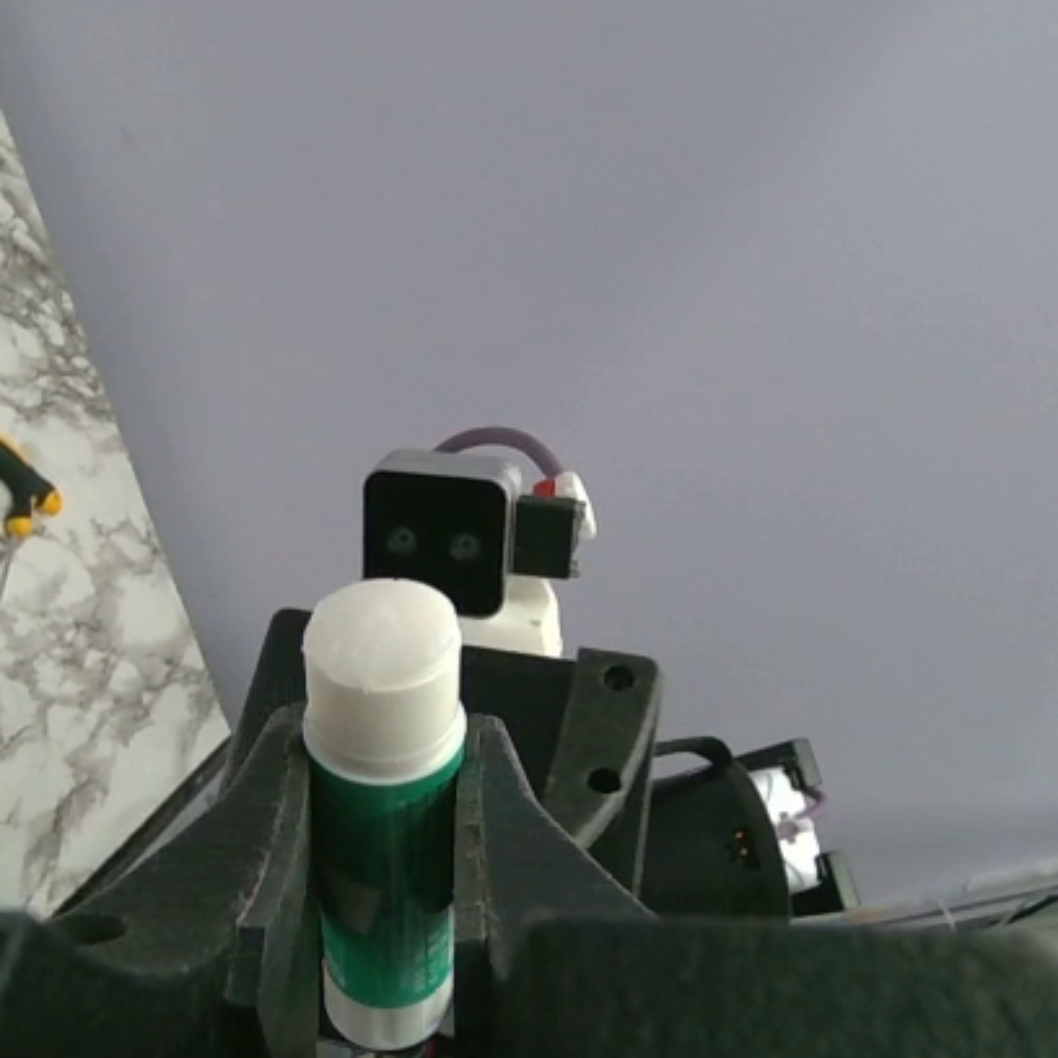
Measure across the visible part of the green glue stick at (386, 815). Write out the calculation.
Actual span ≈ 1.4 cm
Opposite edges: (312, 815), (452, 815)
Span in pixels = 452 - 312 = 140 px
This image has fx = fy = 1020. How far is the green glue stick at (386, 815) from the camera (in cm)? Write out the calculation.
Depth = focal length · actual span / span in pixels = 1020 · 1.4 / 140 = 10.2 cm
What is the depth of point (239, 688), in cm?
87.4
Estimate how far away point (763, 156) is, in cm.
71.5
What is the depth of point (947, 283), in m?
0.71
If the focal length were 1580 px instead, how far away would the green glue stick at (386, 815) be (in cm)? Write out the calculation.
Depth = focal length · actual span / span in pixels = 1580 · 1.4 / 140 = 15.8 cm
